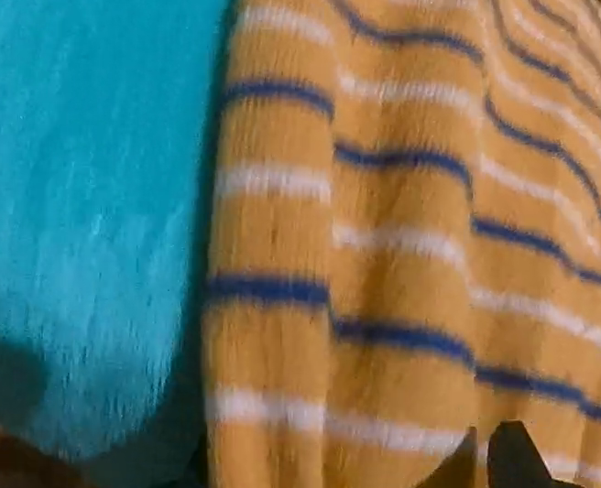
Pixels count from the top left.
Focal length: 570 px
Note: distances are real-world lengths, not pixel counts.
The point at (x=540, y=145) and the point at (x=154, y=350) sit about 13 cm from each other.
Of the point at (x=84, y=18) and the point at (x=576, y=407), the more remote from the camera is the point at (x=576, y=407).
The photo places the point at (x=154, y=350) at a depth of 10 cm.
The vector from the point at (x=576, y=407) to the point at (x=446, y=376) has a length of 6 cm.
